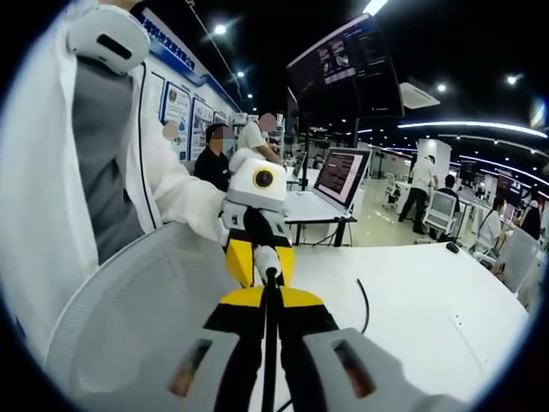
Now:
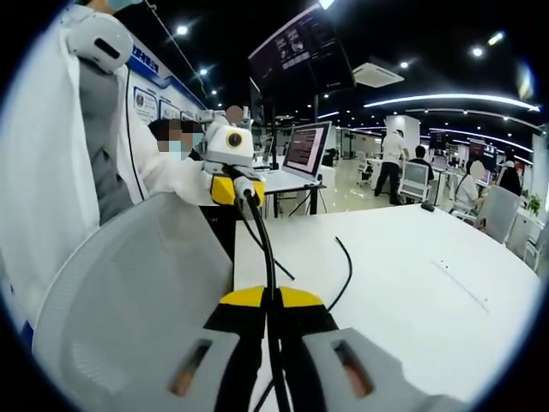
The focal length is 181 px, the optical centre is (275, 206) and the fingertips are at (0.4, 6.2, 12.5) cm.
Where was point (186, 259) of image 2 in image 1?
[197, 284]
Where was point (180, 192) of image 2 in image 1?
[194, 226]
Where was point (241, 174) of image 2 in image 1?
[266, 227]
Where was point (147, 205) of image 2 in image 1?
[156, 237]
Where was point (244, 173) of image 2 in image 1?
[271, 226]
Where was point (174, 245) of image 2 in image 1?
[185, 273]
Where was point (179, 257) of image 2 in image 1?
[190, 283]
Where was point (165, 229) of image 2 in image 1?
[178, 258]
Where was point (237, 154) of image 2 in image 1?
[265, 196]
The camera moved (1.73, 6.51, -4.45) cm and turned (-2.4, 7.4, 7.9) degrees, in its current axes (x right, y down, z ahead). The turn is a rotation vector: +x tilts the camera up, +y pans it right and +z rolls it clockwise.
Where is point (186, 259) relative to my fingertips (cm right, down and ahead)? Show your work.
Same point in image 1: (197, 284)
Lens distortion: too large to triangulate
Depth by eye ≈ 30.2 cm
Right of the camera ≈ -16.7 cm
Down from the camera ≈ 10.0 cm
Offset = (right, down, depth) - fingertips = (-16.7, 10.0, 30.2) - (0.4, 6.2, 12.5) = (-17.1, 3.8, 17.7) cm
If I closed now, would that point be between the fingertips? no
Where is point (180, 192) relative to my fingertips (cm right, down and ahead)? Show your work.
Same point in image 1: (194, 226)
Lens distortion: too large to triangulate
Depth by eye ≈ 30.4 cm
Right of the camera ≈ -17.6 cm
Down from the camera ≈ -2.6 cm
Offset = (right, down, depth) - fingertips = (-17.6, -2.6, 30.4) - (0.4, 6.2, 12.5) = (-18.0, -8.8, 17.9) cm
If I closed now, would that point be between the fingertips? no
